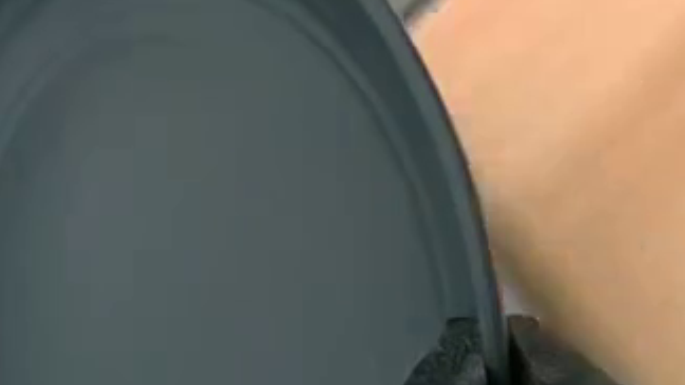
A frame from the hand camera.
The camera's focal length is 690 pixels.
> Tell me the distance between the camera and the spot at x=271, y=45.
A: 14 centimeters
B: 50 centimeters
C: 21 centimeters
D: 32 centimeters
A: 14 centimeters
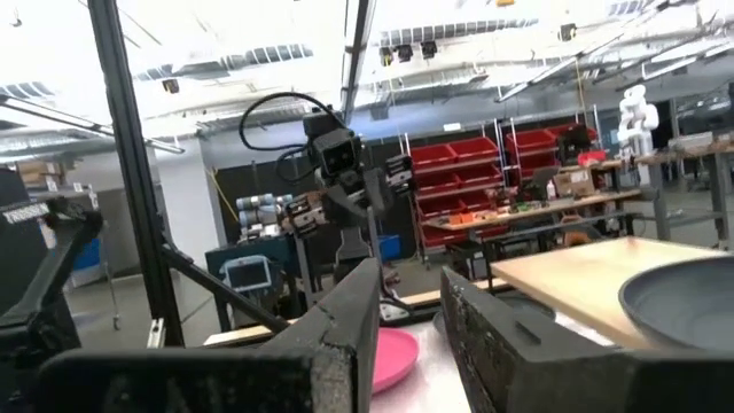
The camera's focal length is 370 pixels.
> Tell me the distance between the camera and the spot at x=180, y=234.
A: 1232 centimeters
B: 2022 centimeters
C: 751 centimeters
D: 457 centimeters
D: 457 centimeters
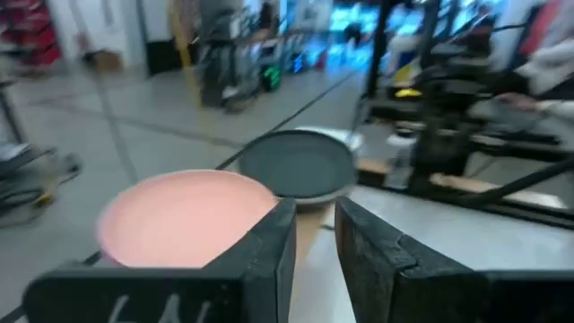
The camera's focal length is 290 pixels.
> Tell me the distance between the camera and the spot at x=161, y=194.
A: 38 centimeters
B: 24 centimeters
A: 38 centimeters
